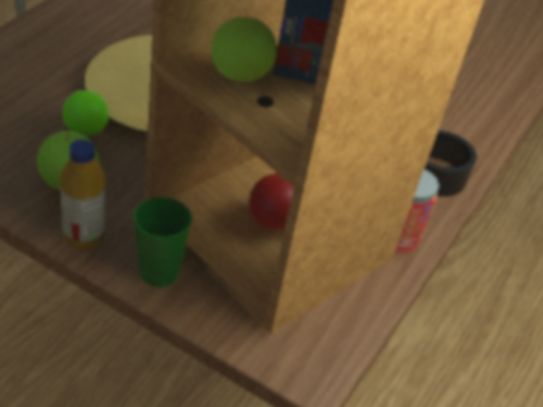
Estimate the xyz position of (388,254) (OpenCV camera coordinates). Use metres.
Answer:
(0.149, 0.066, 1.113)

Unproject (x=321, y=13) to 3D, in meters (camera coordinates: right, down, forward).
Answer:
(0.052, -0.201, 0.914)

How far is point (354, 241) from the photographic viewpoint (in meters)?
1.02

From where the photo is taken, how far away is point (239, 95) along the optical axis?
3.092 ft

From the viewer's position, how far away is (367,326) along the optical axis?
104.4 centimetres

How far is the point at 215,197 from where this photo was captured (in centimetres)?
115.4

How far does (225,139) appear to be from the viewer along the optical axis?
1.15 metres

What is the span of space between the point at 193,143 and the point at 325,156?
0.996 feet

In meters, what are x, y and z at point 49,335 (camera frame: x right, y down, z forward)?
(-0.490, 0.293, 1.834)

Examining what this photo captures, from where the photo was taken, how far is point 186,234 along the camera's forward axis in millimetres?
986

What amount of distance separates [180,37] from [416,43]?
27.7 centimetres

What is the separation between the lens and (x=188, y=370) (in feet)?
5.98

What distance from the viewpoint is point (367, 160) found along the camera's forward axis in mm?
910

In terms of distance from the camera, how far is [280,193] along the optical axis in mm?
1078
